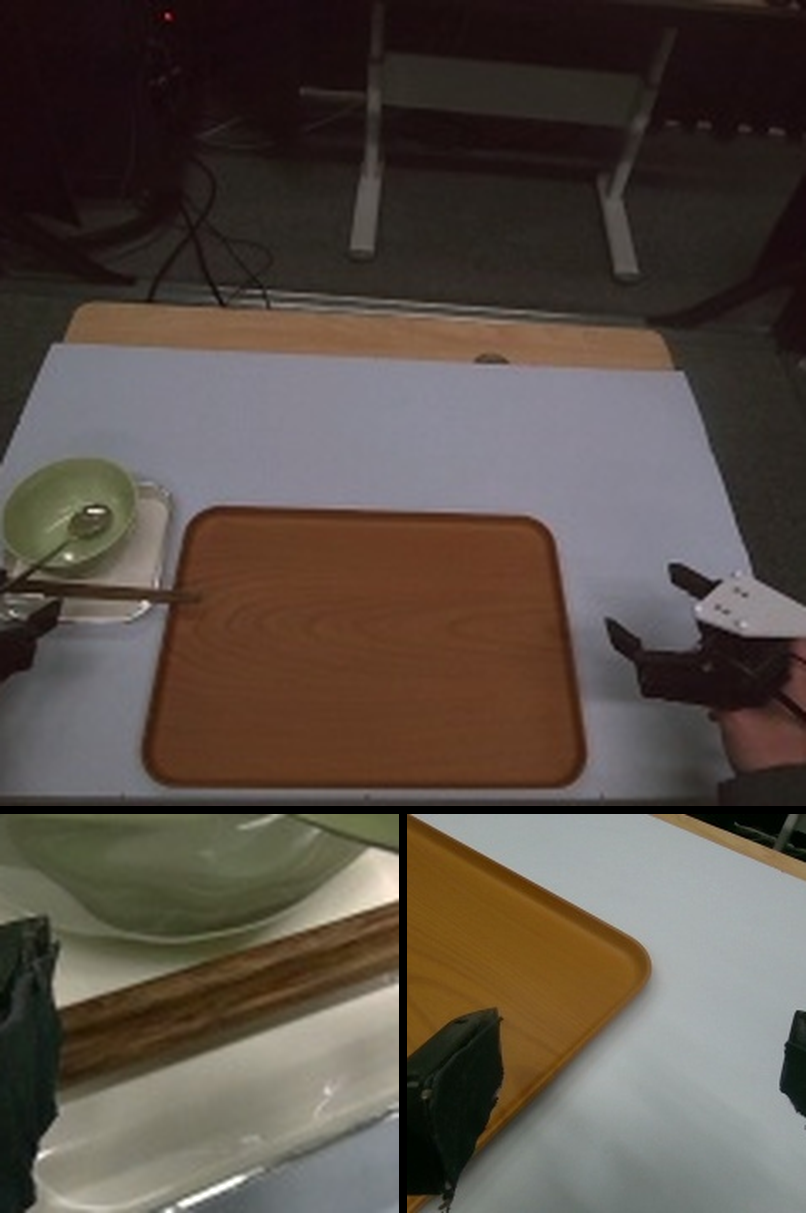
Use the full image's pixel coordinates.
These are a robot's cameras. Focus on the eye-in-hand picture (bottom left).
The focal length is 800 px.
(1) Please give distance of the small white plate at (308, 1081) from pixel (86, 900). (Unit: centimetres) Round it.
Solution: Approximately 5 cm.
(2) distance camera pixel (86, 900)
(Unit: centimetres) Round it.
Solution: Approximately 13 cm.
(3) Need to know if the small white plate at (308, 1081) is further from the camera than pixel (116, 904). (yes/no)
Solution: Yes.
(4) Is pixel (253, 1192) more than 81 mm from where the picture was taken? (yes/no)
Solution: Yes.
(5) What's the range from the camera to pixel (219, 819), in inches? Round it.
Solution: Approximately 4 in.
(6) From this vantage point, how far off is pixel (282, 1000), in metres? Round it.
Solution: Approximately 0.14 m.
